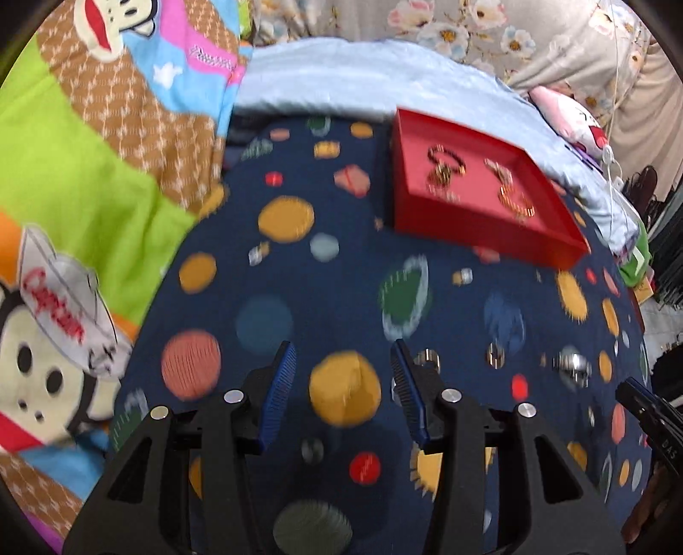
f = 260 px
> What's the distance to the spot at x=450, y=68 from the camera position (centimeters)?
72.9
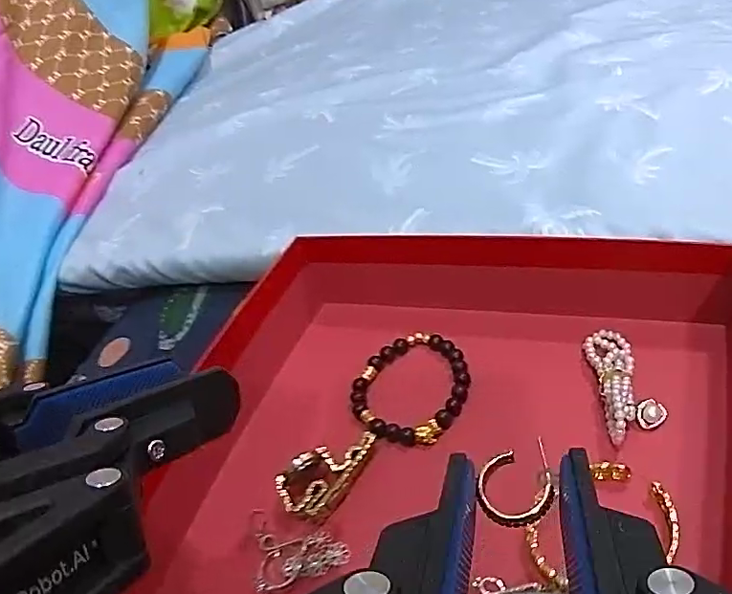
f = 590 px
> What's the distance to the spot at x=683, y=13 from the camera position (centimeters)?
52.3
